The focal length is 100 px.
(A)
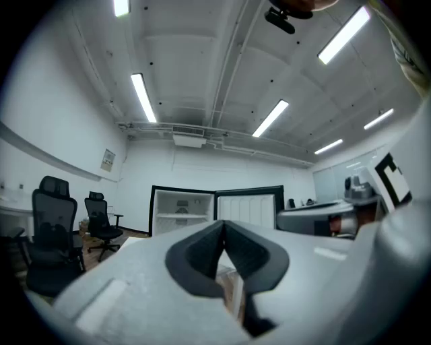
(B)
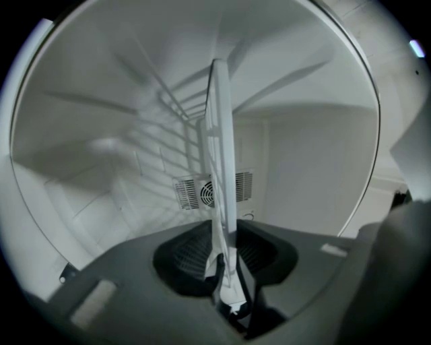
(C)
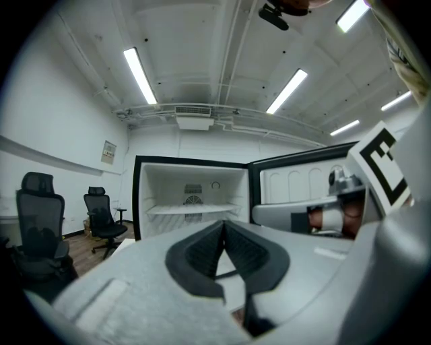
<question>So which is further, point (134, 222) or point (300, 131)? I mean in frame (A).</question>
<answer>Point (300, 131).</answer>
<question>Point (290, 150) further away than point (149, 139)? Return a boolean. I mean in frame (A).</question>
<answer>True</answer>
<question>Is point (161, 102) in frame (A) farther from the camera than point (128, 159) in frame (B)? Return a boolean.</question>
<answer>True</answer>
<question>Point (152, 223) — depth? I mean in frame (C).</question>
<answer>0.33 metres.</answer>
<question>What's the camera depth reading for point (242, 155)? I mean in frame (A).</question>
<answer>3.82 metres.</answer>
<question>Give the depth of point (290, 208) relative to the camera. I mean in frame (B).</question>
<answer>0.18 metres.</answer>
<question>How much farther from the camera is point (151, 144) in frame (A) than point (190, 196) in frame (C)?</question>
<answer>2.72 metres.</answer>
